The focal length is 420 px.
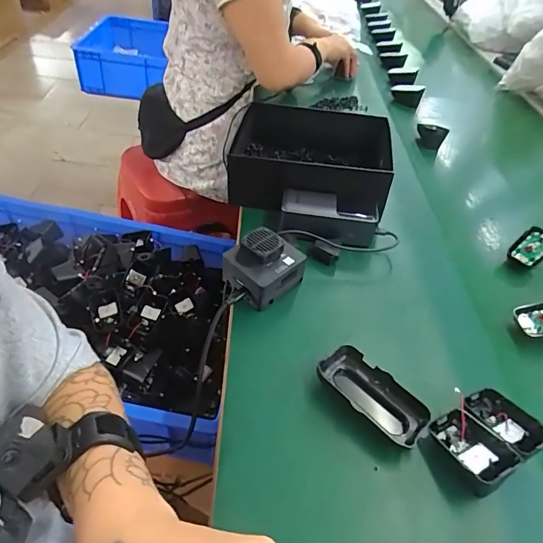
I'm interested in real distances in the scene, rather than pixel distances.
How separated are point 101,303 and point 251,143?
369mm

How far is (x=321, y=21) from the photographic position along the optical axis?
4.306ft

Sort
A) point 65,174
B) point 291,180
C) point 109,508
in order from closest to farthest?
1. point 109,508
2. point 291,180
3. point 65,174

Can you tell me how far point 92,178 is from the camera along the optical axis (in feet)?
6.233

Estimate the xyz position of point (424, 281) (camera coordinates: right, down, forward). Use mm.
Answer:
(206, 13, 569)

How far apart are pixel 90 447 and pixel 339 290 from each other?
349 mm

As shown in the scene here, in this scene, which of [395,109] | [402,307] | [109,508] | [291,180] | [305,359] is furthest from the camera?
[395,109]

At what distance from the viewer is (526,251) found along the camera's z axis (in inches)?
23.54

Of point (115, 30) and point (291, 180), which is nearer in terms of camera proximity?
point (291, 180)

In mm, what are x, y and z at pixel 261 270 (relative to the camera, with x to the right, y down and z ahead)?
(-12, -1, 478)

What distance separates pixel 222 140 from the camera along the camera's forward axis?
95.1 cm

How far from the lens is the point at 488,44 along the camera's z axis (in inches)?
55.38

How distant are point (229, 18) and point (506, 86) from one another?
0.790 m

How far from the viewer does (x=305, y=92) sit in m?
1.015

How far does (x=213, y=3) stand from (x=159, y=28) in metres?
0.904

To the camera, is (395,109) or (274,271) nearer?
(274,271)

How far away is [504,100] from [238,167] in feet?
3.090

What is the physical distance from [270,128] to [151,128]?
1.469ft

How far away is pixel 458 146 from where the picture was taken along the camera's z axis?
3.542ft

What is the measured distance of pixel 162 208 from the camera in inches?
42.43

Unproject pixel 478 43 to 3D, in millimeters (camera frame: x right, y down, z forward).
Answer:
(698, -769, 1417)

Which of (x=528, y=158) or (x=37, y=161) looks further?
(x=37, y=161)

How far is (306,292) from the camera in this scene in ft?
1.737
